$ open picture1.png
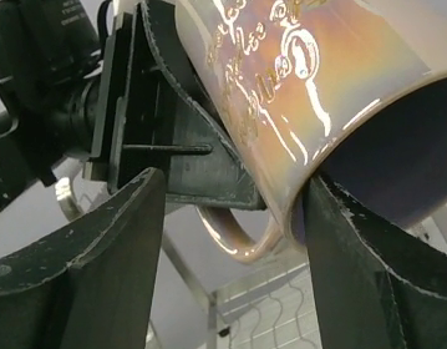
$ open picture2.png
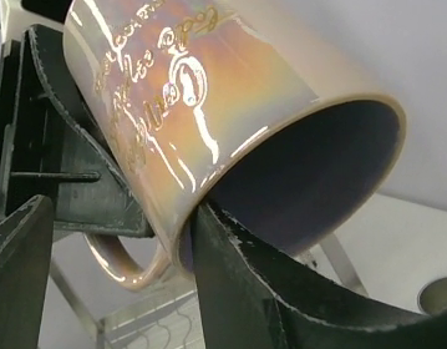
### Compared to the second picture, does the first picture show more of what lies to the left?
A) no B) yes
B

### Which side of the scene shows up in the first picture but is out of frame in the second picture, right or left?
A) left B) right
A

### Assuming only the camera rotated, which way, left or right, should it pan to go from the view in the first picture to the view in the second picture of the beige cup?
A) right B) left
A

